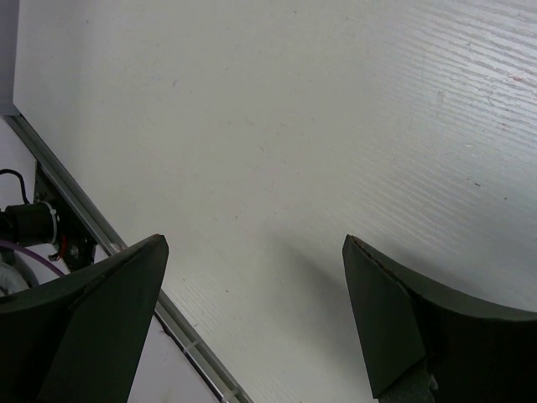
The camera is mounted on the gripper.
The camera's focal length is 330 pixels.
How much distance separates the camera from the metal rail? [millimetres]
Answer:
317 mm
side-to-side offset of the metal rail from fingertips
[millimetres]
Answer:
49 mm left
